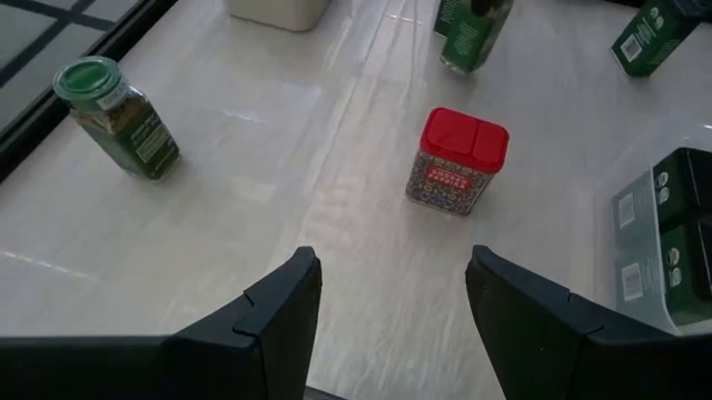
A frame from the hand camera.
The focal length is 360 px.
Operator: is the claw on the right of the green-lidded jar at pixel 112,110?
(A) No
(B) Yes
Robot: (B)
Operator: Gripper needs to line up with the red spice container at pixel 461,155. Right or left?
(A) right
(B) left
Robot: (A)
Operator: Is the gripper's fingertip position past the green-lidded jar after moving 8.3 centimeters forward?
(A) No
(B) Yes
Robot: (A)
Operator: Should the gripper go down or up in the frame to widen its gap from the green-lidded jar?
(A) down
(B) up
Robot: (A)
